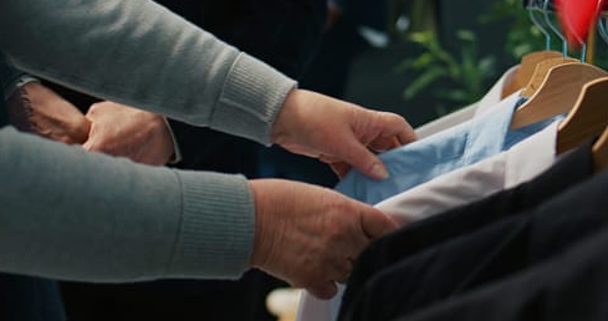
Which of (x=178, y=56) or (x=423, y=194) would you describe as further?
(x=178, y=56)

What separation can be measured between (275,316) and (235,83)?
242 centimetres

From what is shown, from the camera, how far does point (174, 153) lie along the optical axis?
1.42 meters

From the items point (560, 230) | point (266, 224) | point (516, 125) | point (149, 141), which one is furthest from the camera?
point (149, 141)

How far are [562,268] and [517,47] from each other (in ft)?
6.08

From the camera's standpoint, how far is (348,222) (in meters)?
0.88

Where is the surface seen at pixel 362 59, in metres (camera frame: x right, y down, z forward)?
(0.26, -0.45, 4.25)

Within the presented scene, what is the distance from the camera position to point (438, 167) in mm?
1055

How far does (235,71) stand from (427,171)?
0.79 feet

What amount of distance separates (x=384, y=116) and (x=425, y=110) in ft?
10.3

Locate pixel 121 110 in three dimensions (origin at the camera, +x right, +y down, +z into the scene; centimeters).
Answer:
(-26, -7, 136)

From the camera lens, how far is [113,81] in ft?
3.66

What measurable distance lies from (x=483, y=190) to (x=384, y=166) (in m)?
0.17

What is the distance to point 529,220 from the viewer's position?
0.75 m

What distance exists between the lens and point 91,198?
78 cm

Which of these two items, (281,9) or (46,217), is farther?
(281,9)

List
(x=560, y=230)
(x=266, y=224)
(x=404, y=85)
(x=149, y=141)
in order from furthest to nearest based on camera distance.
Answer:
(x=404, y=85) > (x=149, y=141) > (x=266, y=224) > (x=560, y=230)

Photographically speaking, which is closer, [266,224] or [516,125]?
[266,224]

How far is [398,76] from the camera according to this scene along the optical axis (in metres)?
4.22

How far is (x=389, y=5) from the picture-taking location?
4.29 m

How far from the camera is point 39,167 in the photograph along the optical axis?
768mm

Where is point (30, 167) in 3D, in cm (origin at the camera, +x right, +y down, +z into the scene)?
(-22, 1, 76)

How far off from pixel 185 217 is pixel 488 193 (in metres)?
0.30
